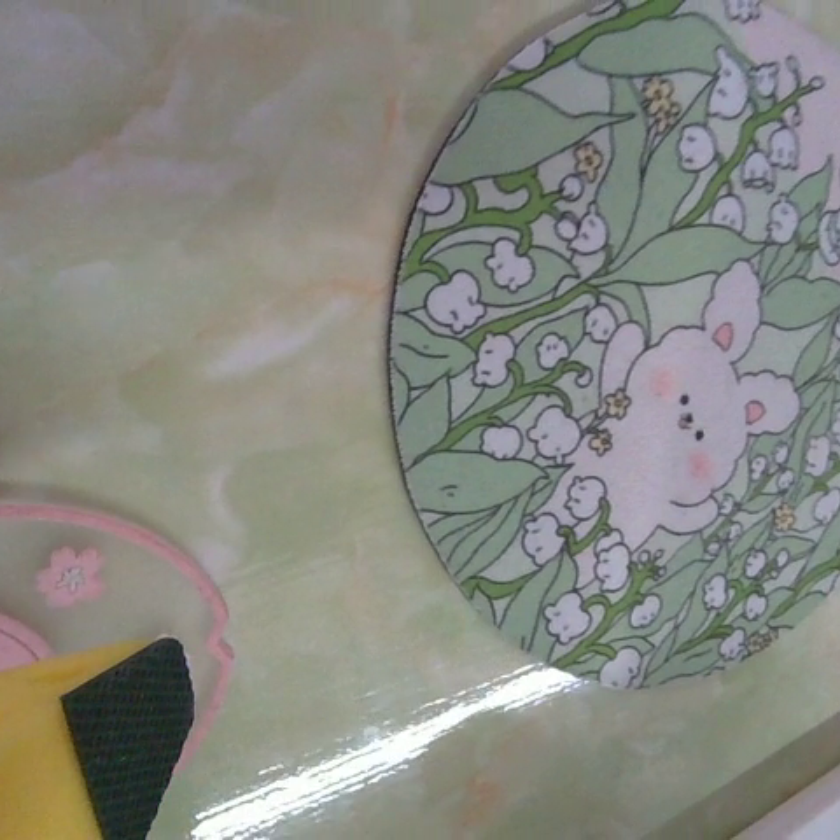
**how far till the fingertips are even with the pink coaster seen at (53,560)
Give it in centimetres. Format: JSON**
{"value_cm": 2.2}

